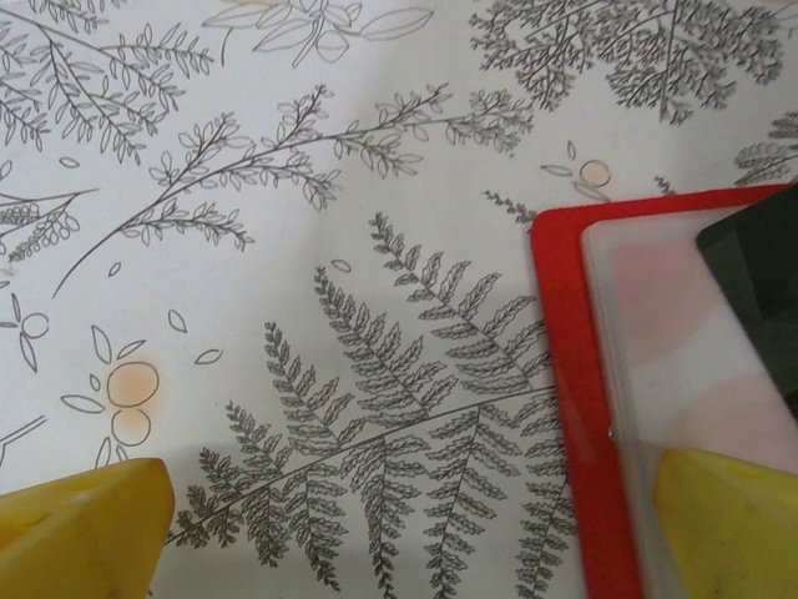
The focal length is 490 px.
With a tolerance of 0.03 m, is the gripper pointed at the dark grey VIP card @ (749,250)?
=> No.
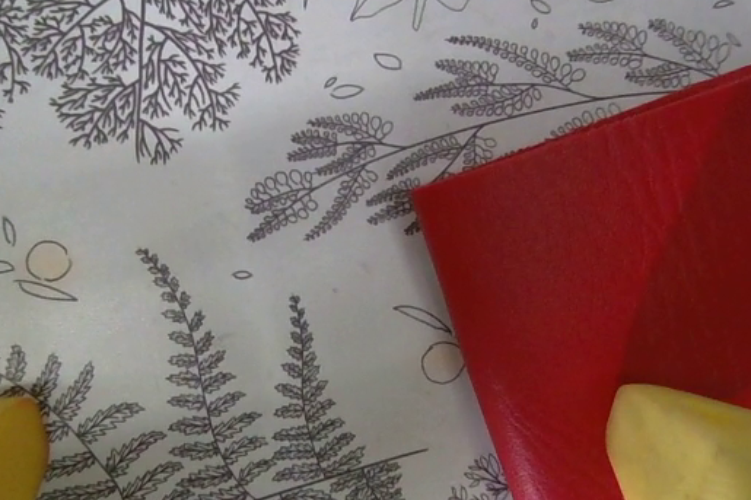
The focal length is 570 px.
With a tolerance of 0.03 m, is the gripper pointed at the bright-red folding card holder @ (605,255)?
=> No.
